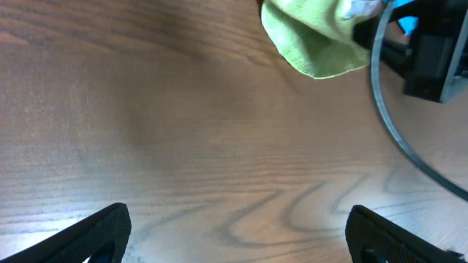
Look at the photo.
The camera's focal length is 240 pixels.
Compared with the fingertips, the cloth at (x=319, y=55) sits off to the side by 12.1 cm right.
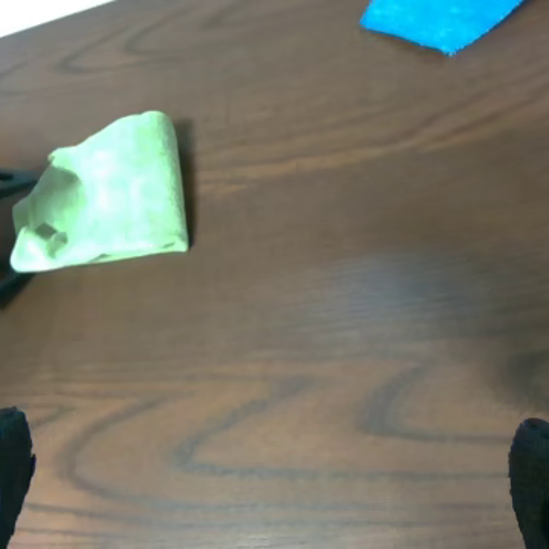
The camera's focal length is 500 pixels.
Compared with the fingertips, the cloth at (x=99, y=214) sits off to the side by 14.9 cm left.
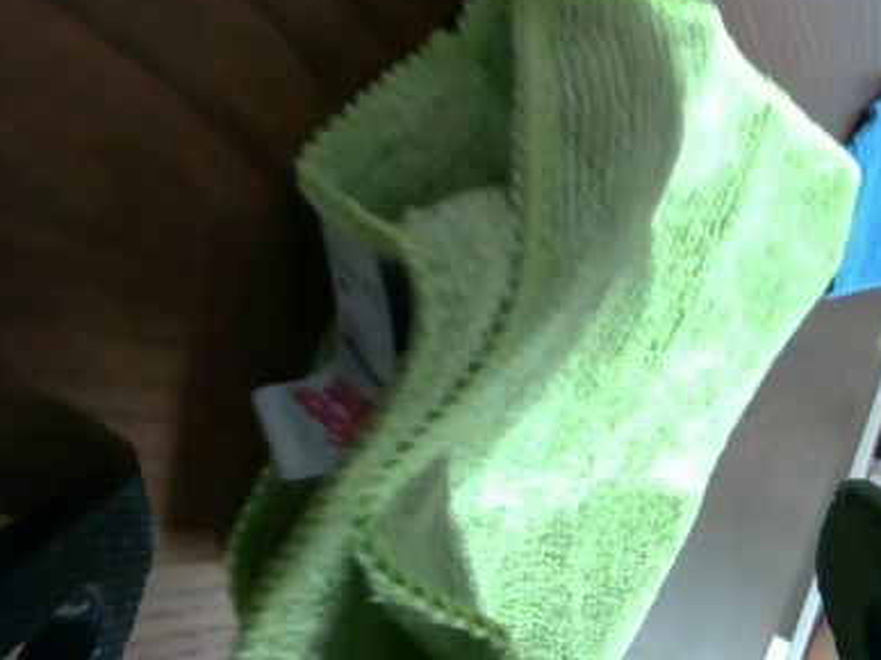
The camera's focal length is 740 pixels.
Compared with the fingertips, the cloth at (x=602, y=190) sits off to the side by 1.9 cm right.
